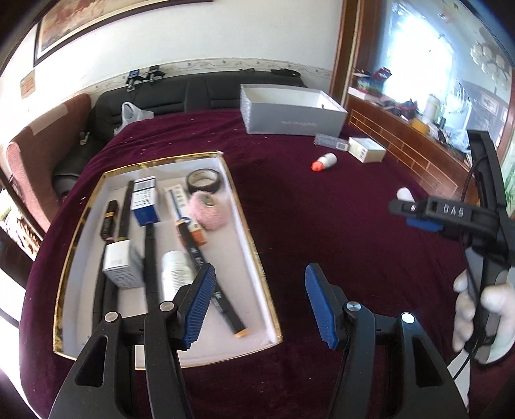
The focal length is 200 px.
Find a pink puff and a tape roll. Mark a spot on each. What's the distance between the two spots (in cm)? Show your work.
Pink puff: pixel (213, 217), depth ≈ 24.6 cm
Tape roll: pixel (202, 179), depth ≈ 33.2 cm
Difference in the image plane ≈ 7.7 cm
Depth difference = 33.2 - 24.6 = 8.6 cm
Total distance = √(difference in the image plane² + depth difference²) = √(7.7² + 8.6²) = 11.5 cm
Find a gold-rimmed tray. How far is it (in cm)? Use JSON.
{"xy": [229, 248], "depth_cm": 23.8}
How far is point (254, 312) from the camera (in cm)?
18.3
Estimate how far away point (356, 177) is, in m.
0.400
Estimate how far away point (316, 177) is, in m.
0.378
